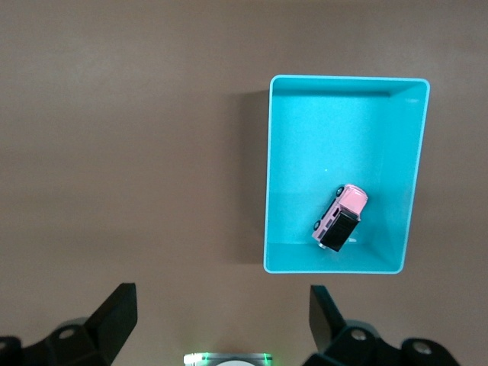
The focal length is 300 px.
Along its longest axis, the pink jeep at (339, 220) measures 13 cm.
The pink jeep at (339, 220) has a width of 6 cm.
The distance of the teal bin at (341, 130) from the pink jeep at (339, 220) is about 17 cm.
The photo places the teal bin at (341, 130) at a depth of 55 cm.
